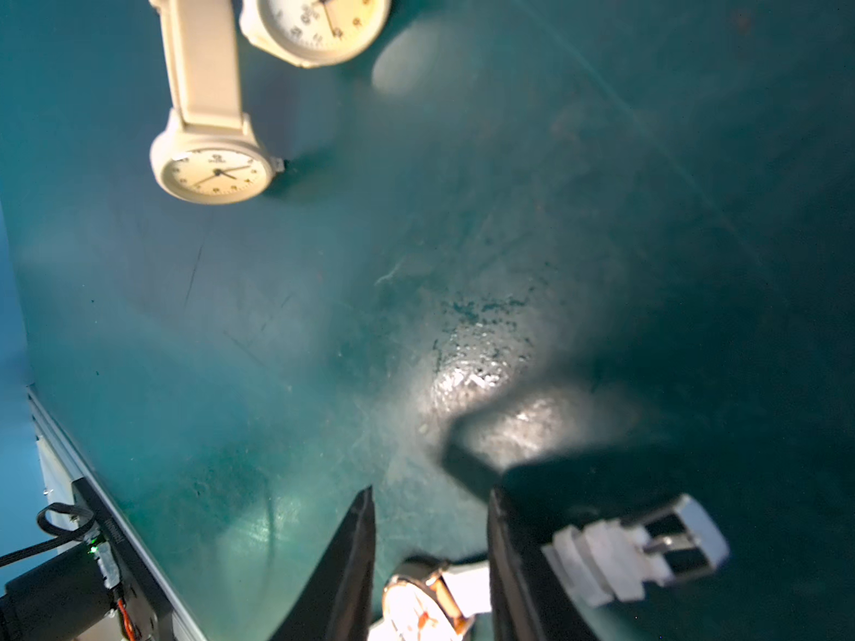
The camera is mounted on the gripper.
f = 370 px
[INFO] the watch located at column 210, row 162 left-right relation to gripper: Left.
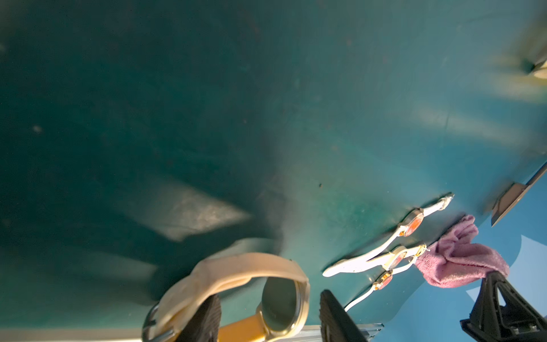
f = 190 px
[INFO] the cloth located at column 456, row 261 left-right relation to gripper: Right.
